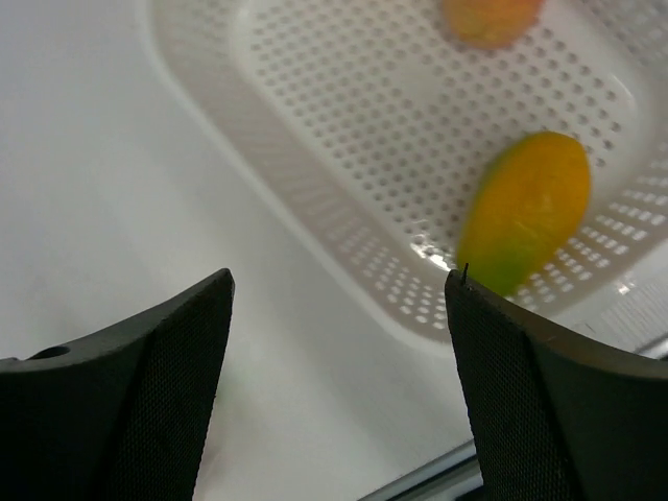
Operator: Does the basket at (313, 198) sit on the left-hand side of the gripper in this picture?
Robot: yes
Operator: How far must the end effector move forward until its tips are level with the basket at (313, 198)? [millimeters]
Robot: The remaining forward travel before the fingers are even with the basket at (313, 198) is 139 mm.
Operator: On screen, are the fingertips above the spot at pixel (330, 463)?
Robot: Yes.
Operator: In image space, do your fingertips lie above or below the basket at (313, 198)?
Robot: The fingertips appear below the basket at (313, 198) in the image.
